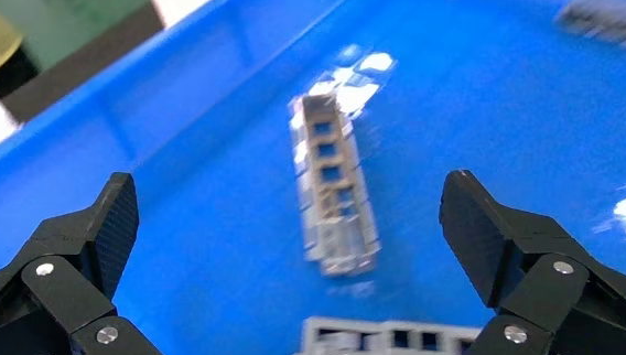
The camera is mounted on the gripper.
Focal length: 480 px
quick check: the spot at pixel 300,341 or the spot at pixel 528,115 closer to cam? the spot at pixel 300,341
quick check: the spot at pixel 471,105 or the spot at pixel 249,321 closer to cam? the spot at pixel 249,321
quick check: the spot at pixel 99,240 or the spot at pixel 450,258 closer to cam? the spot at pixel 99,240
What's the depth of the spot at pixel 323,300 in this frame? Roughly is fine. 26 centimeters
